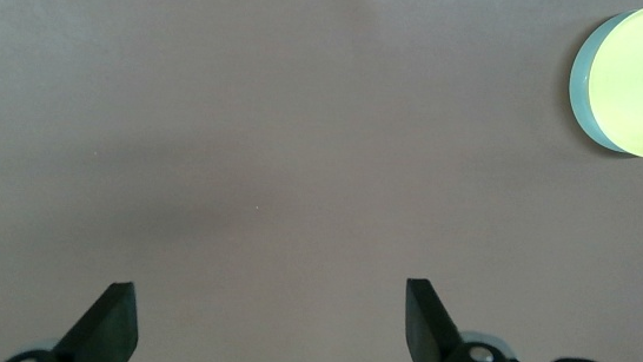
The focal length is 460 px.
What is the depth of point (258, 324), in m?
0.621
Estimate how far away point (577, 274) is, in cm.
60.8
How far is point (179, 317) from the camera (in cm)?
62.0
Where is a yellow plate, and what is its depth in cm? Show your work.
Pixel: (638, 78)
Edge pixels: (621, 14), (621, 151)
Size in pixels = 151 - 14 = 137 px
True size ≈ 16.3 cm
Depth = focal length · true size / size in pixels = 460 · 16.3 / 137 = 54.7 cm
